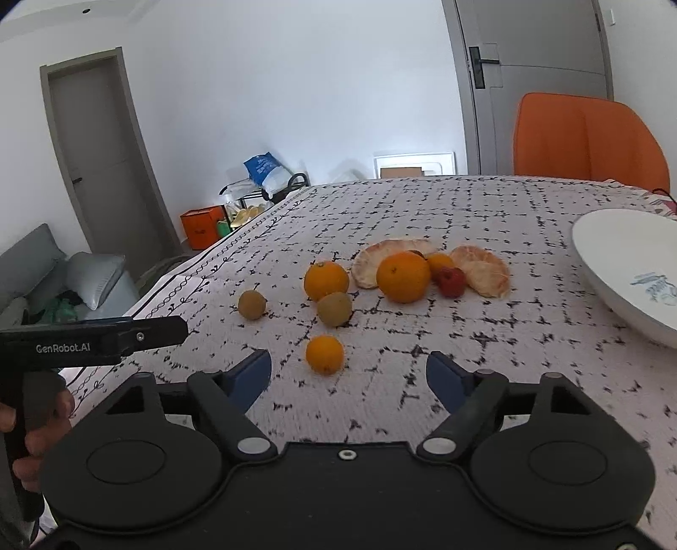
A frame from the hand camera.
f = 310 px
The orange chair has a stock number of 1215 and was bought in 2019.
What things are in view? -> Fruit, bread-like pieces, white dish, table, chair, doors, cushions, gripper
Quick sanity check: the patterned tablecloth @ (515, 338) more than 10 in out from the camera? -> No
From where this photo was taken, how far away is the small red fruit @ (451, 281)? -> Estimated at 9.3 in.
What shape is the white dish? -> The white dish is round.
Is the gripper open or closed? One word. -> Open
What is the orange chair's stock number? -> The orange chair's stock number is 1215.
